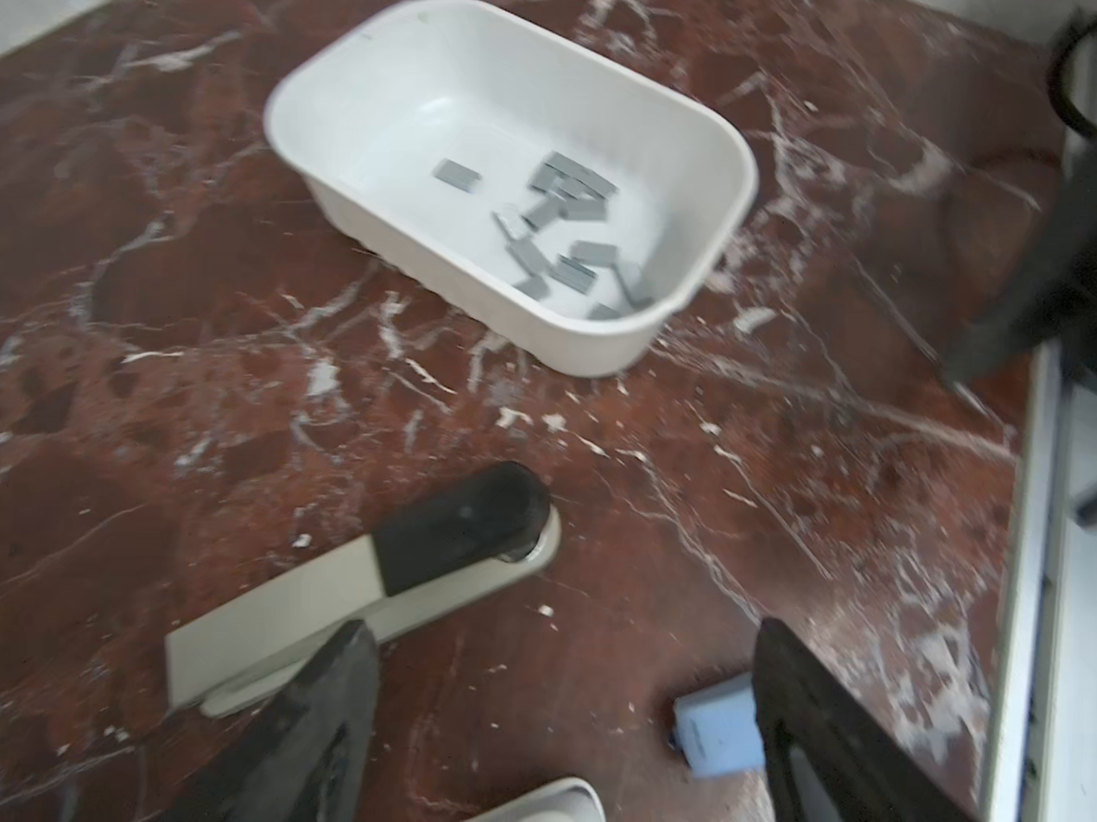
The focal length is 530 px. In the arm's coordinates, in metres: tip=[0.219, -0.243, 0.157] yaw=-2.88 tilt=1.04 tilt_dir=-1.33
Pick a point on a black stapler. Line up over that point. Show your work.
Black stapler: pixel (383, 571)
Spot straight below the gripper: (549, 686)
Error right in the image ≈ -0.061 m
Error up in the image ≈ 0.032 m
Image right, in the arm's axes = (cos(yaw), sin(yaw)) = (cos(-2.88), sin(-2.88)) = (-0.966, -0.259)
Image up, in the arm's axes = (-sin(yaw), cos(yaw)) = (0.259, -0.966)
Move = error right × image right + error up × image up = -0.061 × (-0.966, -0.259) + 0.032 × (0.259, -0.966) = (0.067, -0.015) m
New position = tip + move = (0.219, -0.243) + (0.067, -0.015) = (0.286, -0.258) m
Length of the move = √(0.067² + (-0.015)²) = 0.069 m
Lined up already (within 0.02 m)? 0.069 ≥ 0.02, so no
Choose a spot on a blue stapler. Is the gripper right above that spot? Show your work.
Blue stapler: pixel (715, 728)
Spot straight below the gripper: (549, 686)
Error right in the image ≈ 0.060 m
Error up in the image ≈ -0.014 m
Image right, in the arm's axes = (cos(yaw), sin(yaw)) = (cos(-2.88), sin(-2.88)) = (-0.966, -0.259)
Image up, in the arm's axes = (-sin(yaw), cos(yaw)) = (0.259, -0.966)
Move = error right × image right + error up × image up = 0.060 × (-0.966, -0.259) + (-0.014) × (0.259, -0.966) = (-0.062, -0.002) m
New position = tip + move = (0.219, -0.243) + (-0.062, -0.002) = (0.157, -0.245) m
Length of the move = √((-0.062)² + (-0.002)²) = 0.062 m
Lined up (within 0.02 m)? 0.062 ≥ 0.02, so no
